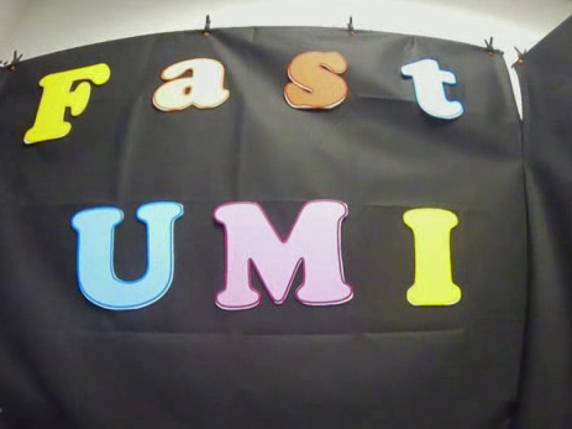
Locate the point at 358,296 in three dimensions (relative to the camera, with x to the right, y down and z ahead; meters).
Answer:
(0.188, 0.242, 1.004)

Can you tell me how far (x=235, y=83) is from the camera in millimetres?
1200

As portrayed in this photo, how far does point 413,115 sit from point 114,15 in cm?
127.4

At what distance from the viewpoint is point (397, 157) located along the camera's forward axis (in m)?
1.12

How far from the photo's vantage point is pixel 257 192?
1.09 metres

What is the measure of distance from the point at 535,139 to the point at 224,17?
1158mm

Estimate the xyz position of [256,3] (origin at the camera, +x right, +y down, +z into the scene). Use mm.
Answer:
(-146, -932, 1305)

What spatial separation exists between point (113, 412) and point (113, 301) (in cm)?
35.8

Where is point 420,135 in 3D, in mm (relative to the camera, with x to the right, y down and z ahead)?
(399, -289, 1150)

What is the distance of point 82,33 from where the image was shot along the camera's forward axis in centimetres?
128.7

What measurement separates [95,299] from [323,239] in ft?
2.15

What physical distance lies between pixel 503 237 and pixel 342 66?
0.79m

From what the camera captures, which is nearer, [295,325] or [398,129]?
[295,325]

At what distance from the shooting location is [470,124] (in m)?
1.16

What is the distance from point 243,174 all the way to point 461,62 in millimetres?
871

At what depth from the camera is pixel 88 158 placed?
3.637ft

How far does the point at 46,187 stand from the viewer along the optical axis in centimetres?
107.7

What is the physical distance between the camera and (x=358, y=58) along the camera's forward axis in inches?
48.18

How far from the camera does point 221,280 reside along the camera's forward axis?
3.322ft

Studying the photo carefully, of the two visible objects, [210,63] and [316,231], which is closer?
[316,231]

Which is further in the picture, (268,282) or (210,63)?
(210,63)
